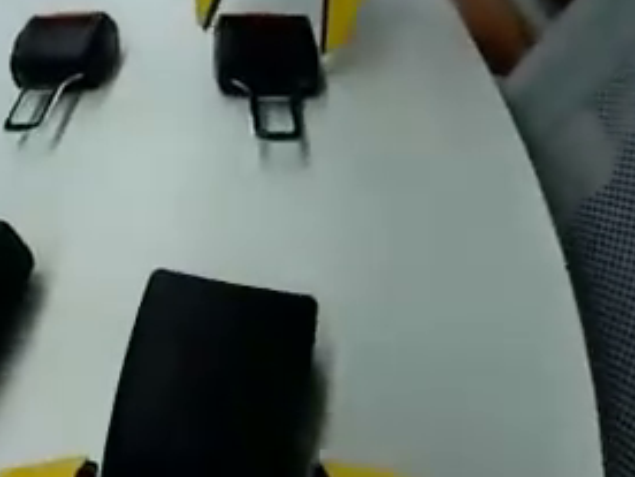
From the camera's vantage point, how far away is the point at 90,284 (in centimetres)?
16.1

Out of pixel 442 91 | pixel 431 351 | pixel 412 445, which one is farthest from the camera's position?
pixel 442 91

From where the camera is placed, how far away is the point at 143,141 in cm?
20.3

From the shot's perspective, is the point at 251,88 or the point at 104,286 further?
the point at 251,88

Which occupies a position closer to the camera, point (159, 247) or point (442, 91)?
point (159, 247)

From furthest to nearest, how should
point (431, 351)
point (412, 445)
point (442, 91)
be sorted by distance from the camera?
point (442, 91), point (431, 351), point (412, 445)

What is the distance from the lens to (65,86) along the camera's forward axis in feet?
0.680

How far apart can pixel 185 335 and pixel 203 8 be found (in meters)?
0.174

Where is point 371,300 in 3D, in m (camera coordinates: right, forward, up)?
(0.020, 0.179, -0.023)

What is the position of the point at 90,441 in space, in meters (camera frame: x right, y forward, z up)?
(-0.068, 0.131, -0.065)

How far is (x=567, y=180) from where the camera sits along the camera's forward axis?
0.244 m

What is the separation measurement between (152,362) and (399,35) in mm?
247

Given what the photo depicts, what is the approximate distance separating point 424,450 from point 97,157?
0.175 metres

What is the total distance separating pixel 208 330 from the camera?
12.7 cm

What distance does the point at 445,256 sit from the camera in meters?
0.195

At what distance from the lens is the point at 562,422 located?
0.537 ft

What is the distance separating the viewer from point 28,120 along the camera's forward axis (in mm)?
197

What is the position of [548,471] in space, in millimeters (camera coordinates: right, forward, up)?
(91, 152, -83)

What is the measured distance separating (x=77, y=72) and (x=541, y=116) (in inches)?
10.07

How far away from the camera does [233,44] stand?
21.9cm

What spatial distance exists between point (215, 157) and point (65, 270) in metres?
0.080

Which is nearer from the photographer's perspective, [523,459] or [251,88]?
[523,459]

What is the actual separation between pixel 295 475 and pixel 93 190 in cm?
13.5
